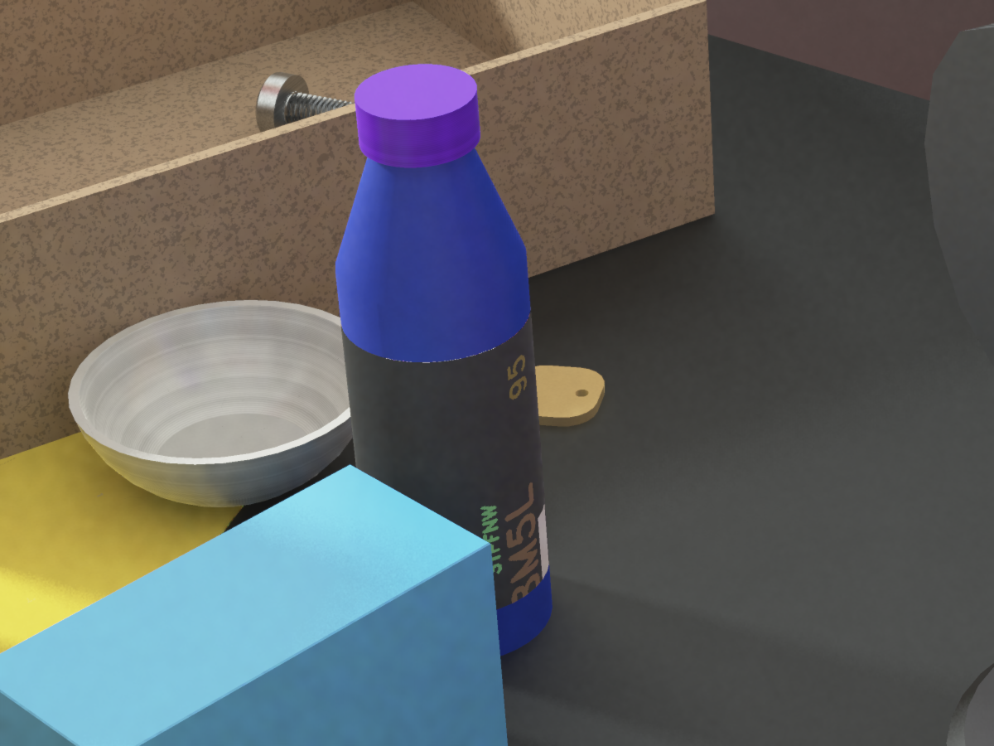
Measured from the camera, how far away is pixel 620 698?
86.5 centimetres

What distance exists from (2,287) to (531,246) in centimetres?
17.6

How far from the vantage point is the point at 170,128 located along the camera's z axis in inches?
45.29

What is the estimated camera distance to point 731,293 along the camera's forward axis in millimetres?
1036

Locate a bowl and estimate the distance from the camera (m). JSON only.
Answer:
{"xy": [218, 401], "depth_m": 0.989}

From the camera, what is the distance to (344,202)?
1004mm

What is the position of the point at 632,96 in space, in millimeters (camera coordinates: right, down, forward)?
(42, -85, 1042)

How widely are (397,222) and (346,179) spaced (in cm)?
18.0

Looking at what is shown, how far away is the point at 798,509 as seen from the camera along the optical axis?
93.3cm

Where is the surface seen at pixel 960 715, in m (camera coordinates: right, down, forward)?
(0.109, 0.081, 0.795)

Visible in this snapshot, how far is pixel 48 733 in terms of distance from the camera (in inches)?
29.81

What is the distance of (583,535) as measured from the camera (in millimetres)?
929

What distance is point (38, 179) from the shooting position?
1.125m

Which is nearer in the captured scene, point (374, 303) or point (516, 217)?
point (374, 303)

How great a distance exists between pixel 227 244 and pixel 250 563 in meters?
0.204

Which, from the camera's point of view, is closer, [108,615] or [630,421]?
[108,615]

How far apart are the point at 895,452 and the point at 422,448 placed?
0.169 meters

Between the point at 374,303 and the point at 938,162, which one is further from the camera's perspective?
the point at 374,303
